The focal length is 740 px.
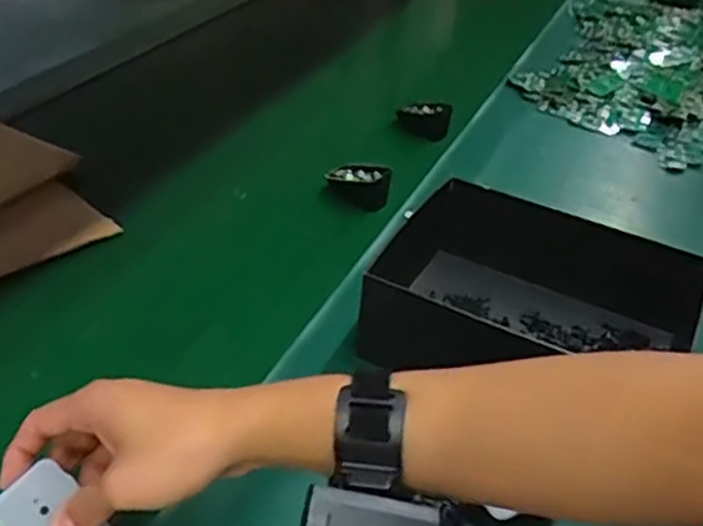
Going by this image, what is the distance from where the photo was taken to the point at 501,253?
0.703 meters

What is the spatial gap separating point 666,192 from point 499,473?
638 mm

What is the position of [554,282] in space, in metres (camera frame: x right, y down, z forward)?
(0.188, 0.018, 0.691)

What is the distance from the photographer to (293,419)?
0.383 metres

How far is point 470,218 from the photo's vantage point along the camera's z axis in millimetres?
694

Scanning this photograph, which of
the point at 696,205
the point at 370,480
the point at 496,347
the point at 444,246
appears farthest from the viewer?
the point at 696,205

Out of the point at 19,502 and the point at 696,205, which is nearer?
the point at 19,502

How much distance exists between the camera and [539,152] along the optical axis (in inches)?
36.12

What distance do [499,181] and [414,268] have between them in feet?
0.708

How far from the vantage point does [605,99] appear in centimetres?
106.0

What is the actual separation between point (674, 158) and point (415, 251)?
428 millimetres

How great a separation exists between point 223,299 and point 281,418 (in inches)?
64.22

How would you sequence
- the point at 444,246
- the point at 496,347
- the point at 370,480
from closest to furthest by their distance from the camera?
the point at 370,480 → the point at 496,347 → the point at 444,246

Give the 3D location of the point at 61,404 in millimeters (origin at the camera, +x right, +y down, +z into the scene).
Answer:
(-165, 80, 414)

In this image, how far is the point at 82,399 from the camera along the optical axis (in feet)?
1.337

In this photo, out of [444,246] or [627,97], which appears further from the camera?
[627,97]

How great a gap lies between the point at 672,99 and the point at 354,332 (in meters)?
0.719

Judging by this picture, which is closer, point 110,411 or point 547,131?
point 110,411

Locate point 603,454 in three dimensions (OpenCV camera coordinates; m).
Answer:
(0.115, 0.088, 0.339)

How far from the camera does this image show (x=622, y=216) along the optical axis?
0.857 meters

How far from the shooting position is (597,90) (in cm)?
107.4

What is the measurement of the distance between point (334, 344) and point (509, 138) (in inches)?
17.64

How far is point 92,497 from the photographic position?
1.330 ft
